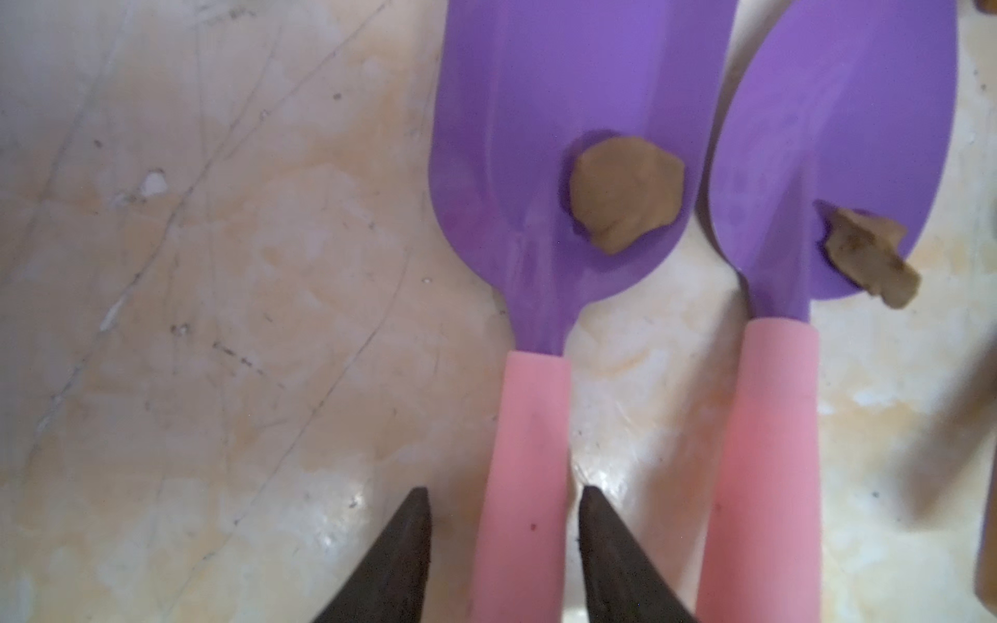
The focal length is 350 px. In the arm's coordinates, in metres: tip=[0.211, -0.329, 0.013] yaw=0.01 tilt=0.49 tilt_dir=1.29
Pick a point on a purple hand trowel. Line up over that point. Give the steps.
Purple hand trowel: at (558, 74)
Spot straight below the gripper: (504, 506)
Offset right in the image ≈ 0.015 m
Offset up in the image ≈ 0.109 m
Image right, in the arm's axes = (cos(yaw), sin(yaw)) = (cos(0.01), sin(0.01)) = (1.000, 0.010)
Image up, in the arm's axes = (-sin(yaw), cos(yaw)) = (-0.010, 1.000)
Move = offset right × image right + offset up × image up = 0.015 × (1.000, 0.010) + 0.109 × (-0.010, 1.000) = (0.014, 0.109) m
New position = tip + move = (0.211, -0.329) + (0.014, 0.109) = (0.225, -0.220) m
Length of the move = √(0.014² + 0.109²) = 0.110 m
Lined up before moving (within 0.02 m)? 0.110 ≥ 0.02, so no
